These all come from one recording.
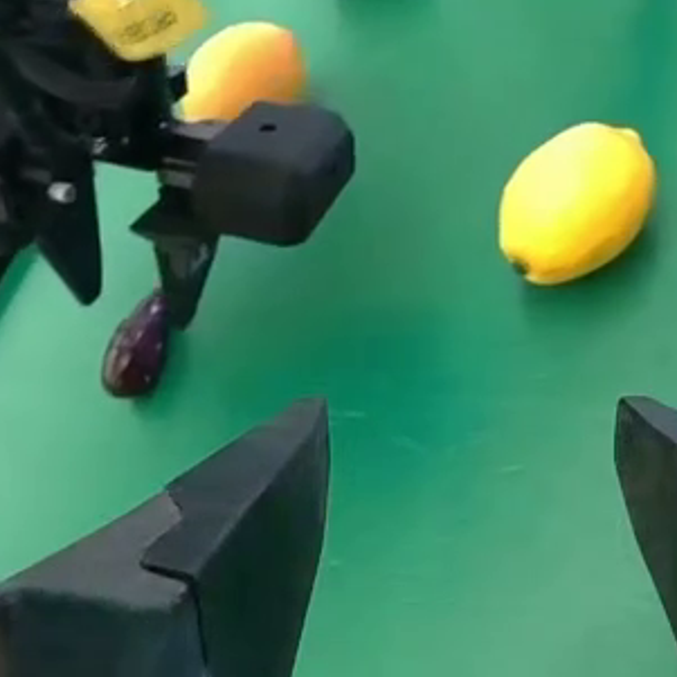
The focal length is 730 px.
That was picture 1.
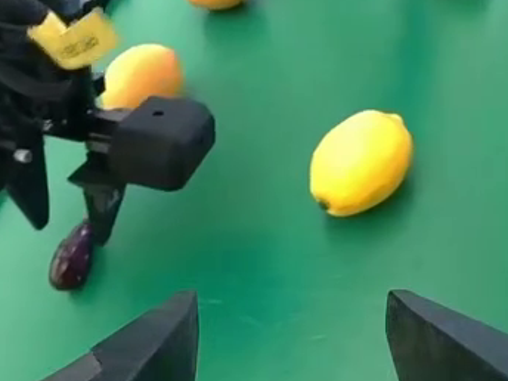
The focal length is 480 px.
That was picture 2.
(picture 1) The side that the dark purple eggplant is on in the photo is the left.
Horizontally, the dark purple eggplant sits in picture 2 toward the left.
